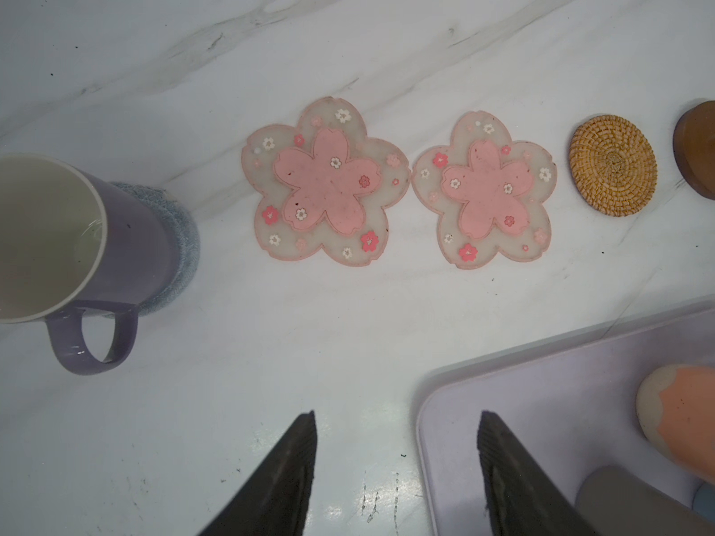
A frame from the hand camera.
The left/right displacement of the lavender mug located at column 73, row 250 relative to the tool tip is 25.4 cm to the left.
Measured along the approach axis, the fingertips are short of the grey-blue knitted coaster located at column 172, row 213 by 18.6 cm.
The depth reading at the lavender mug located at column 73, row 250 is 23.4 cm.
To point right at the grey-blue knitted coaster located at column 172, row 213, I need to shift 19.5 cm to the left and 0.6 cm up.
